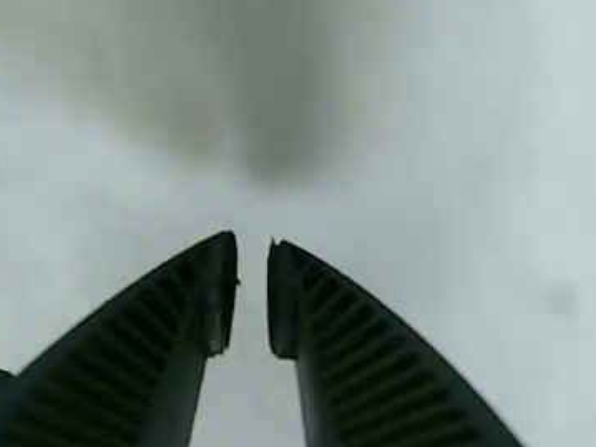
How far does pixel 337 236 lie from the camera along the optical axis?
0.463 feet

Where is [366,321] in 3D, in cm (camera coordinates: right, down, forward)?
(1.0, 1.4, 11.0)

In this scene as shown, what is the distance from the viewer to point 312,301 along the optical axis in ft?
0.381

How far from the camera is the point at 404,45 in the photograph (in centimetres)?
11.1

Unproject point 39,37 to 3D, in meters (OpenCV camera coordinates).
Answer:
(-0.045, -0.033, 0.129)

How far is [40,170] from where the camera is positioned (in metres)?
0.153

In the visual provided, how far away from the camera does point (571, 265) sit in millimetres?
130

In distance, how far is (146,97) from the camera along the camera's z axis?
0.432 feet

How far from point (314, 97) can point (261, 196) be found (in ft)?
0.085

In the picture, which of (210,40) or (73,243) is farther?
(73,243)

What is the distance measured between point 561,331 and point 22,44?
111 mm

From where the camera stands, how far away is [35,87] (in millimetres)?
138

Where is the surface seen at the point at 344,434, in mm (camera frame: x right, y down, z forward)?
(6, 25, 92)

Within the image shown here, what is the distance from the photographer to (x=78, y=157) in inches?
5.79

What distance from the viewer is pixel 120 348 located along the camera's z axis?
0.342 ft

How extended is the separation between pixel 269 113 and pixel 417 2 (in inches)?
1.29

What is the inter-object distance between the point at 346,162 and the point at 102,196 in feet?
0.179

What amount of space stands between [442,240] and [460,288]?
1.2 cm

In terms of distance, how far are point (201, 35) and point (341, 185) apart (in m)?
0.035

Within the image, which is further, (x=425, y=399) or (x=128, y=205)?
(x=128, y=205)

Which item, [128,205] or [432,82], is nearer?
[432,82]
